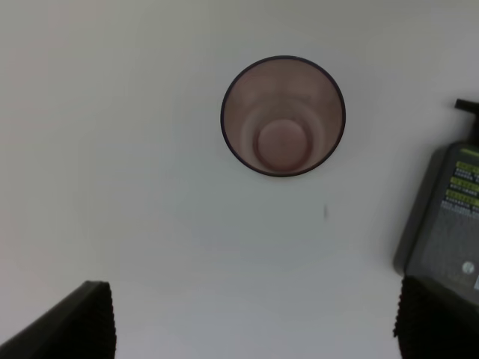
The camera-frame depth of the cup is 0.352 m.
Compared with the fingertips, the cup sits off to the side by 0.029 m to the right.
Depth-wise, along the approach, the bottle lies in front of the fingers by 0.166 m.
